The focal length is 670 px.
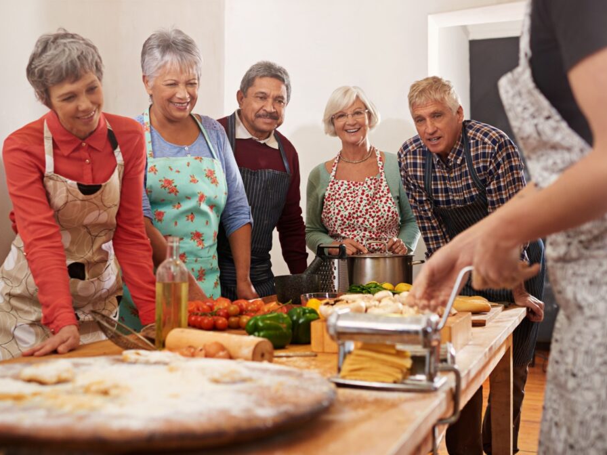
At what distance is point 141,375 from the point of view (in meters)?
1.03

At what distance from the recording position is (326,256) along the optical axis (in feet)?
7.65

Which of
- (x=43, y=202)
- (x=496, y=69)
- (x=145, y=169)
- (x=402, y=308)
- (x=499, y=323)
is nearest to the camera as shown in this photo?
(x=402, y=308)

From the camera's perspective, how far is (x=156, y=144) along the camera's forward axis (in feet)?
8.55

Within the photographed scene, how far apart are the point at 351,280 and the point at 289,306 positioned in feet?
2.12

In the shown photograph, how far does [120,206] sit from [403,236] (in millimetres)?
1781

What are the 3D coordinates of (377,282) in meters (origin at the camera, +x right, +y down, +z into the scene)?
(0.27, 0.20, 2.46)

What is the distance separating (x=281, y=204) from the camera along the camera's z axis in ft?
10.9

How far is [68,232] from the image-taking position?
1.99 m

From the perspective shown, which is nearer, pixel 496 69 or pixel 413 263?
pixel 413 263

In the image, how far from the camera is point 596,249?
104 cm

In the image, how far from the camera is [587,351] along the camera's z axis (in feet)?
3.41

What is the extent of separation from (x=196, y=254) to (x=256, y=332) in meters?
1.15

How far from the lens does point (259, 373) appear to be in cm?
105

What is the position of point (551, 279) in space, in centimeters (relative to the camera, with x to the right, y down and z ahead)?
(41, 9, 111)

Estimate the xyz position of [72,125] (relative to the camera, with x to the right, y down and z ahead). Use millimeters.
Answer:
(-645, -285, 1856)

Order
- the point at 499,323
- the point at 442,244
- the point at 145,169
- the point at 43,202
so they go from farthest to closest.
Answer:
the point at 442,244, the point at 145,169, the point at 499,323, the point at 43,202

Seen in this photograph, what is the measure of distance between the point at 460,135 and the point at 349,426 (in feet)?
6.76

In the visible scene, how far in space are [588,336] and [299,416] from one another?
1.60 feet

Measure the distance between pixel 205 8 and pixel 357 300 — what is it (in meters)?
2.98

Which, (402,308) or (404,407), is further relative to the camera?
(402,308)

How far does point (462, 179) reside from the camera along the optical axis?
276cm

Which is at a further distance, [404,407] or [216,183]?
[216,183]
